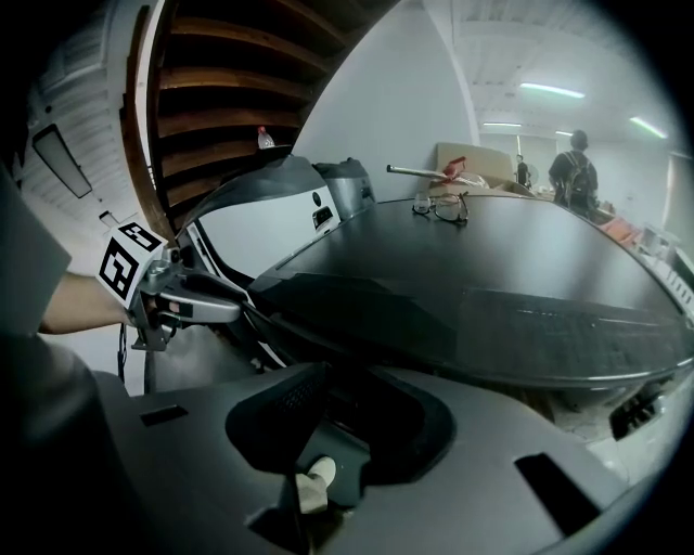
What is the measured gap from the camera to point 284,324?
14.5 cm

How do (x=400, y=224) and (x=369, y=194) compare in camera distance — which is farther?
(x=369, y=194)

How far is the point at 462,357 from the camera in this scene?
0.08 metres

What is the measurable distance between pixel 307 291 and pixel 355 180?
106.0cm

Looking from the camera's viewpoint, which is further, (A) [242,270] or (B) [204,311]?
(A) [242,270]

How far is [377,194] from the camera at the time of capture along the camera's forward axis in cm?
136.4

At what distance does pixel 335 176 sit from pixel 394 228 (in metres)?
0.86

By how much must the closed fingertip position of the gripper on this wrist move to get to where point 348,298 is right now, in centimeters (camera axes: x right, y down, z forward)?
(1.1, -3.8, 3.0)

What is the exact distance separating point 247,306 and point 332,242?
6.24 inches

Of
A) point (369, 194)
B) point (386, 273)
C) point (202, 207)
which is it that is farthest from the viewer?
point (369, 194)

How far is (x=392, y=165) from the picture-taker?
45.85 inches

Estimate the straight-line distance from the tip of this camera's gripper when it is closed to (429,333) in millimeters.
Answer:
67

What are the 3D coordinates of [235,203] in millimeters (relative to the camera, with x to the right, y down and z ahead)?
(-285, -203, 361)

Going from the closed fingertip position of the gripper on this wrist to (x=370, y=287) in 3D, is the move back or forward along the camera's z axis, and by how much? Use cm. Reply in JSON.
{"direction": "forward", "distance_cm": 3.3}

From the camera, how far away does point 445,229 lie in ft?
0.66

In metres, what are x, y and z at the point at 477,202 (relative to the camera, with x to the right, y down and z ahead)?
(0.316, -0.186, 0.302)

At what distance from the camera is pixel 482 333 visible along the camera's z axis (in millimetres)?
84

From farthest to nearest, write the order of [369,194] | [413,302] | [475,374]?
[369,194] → [413,302] → [475,374]

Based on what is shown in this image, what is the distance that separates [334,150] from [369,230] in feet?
4.84

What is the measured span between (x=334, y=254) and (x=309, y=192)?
15.92 inches

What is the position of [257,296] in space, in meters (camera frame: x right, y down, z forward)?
(-0.105, 0.020, 0.185)

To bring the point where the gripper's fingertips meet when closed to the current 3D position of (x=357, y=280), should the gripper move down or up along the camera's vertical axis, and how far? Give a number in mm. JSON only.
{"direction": "up", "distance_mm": 53}

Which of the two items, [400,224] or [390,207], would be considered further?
[390,207]

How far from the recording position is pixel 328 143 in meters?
1.23

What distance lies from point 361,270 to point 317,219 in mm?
442

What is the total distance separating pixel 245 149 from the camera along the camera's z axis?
100.9cm

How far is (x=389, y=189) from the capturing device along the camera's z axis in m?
1.29
